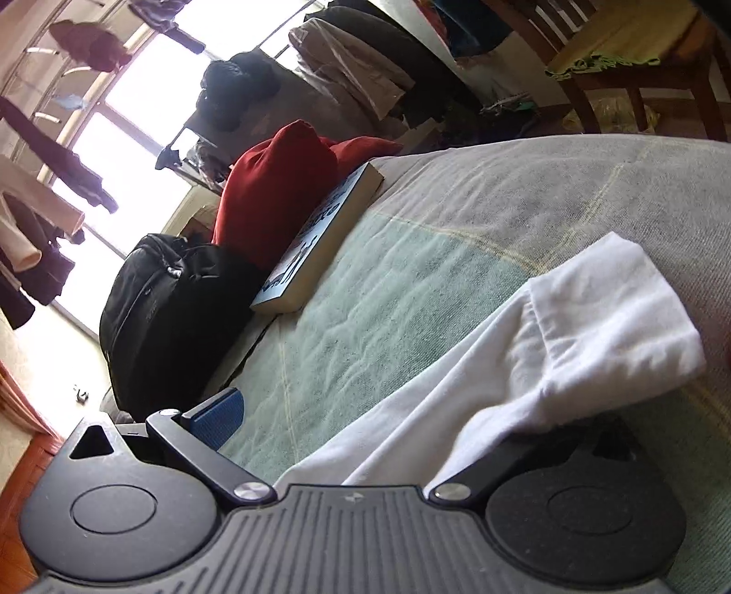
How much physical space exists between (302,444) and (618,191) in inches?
9.52

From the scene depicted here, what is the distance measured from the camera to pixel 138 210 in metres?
2.072

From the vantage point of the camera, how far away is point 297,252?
1.617ft

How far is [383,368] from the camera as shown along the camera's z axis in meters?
0.192

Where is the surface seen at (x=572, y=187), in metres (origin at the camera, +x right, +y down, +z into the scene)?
(0.128, -0.074, 0.159)

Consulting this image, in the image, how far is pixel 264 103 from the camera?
1.365 metres

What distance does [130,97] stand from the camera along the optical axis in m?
1.711

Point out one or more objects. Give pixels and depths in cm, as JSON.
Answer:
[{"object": "backpack", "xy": [174, 311], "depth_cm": 47.5}, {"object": "green bedcover", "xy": [366, 320], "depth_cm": 24.9}, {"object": "book", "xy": [320, 247], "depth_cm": 42.8}]

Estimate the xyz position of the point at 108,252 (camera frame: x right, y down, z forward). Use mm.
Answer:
(-1890, -470, 2098)

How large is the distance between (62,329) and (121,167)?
1.383 m

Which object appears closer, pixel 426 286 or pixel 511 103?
pixel 426 286

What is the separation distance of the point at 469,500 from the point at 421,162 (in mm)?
440

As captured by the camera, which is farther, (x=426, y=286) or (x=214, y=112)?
(x=214, y=112)

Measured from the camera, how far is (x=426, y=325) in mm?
185

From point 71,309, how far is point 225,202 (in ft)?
8.460

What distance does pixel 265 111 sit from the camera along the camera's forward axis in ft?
4.536

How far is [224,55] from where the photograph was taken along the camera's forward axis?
1.744 meters

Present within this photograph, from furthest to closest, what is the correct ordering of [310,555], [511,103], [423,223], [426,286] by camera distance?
[511,103] > [423,223] > [426,286] > [310,555]
